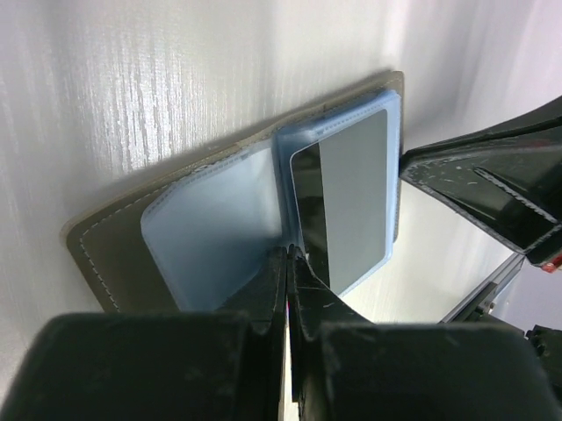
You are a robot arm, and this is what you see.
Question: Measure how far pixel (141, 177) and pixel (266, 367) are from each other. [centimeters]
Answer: Estimated: 7.1cm.

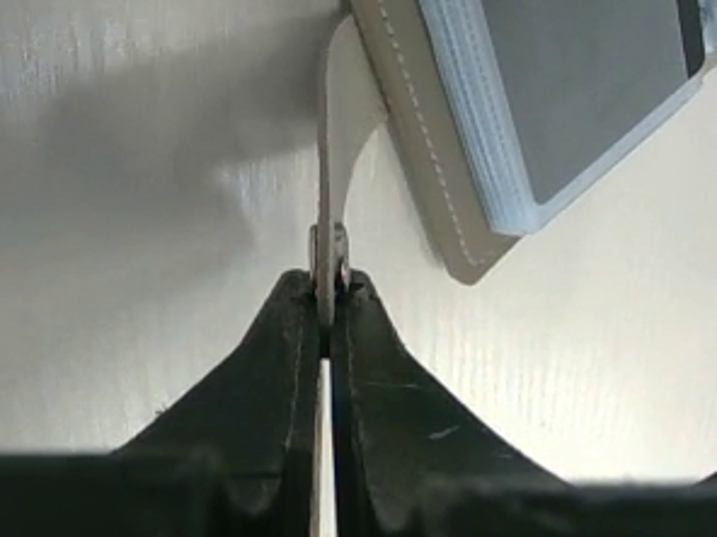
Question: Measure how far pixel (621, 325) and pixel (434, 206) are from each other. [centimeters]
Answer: Estimated: 8.4cm.

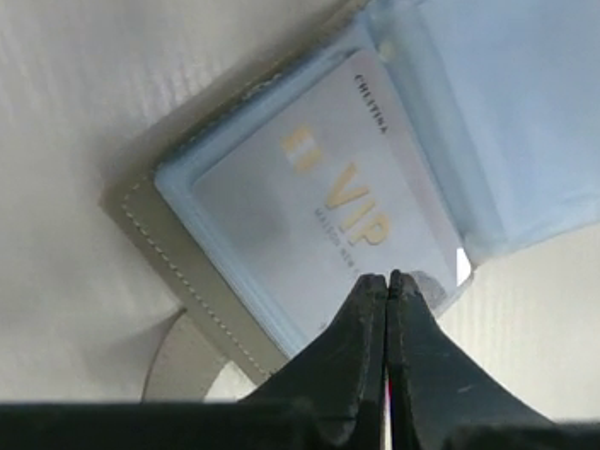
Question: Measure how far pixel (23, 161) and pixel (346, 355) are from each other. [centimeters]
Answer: Estimated: 8.2cm.

